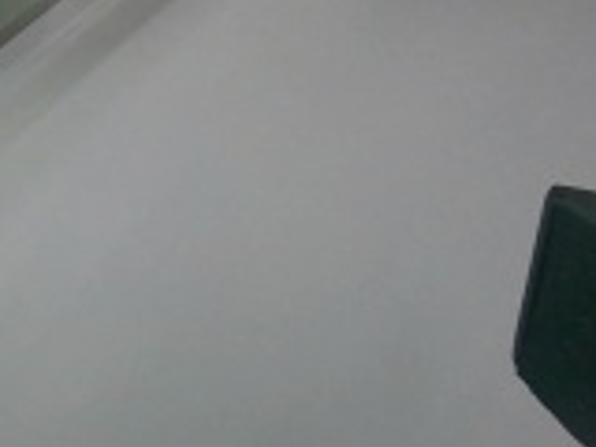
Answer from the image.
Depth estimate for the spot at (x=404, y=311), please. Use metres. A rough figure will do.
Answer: 0.17 metres
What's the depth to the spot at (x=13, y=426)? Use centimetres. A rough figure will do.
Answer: 15 centimetres
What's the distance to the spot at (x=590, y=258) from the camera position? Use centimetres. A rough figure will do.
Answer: 9 centimetres
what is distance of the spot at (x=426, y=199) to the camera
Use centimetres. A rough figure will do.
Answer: 20 centimetres
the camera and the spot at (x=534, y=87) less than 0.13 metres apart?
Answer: No
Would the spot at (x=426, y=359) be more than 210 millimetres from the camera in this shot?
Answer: No
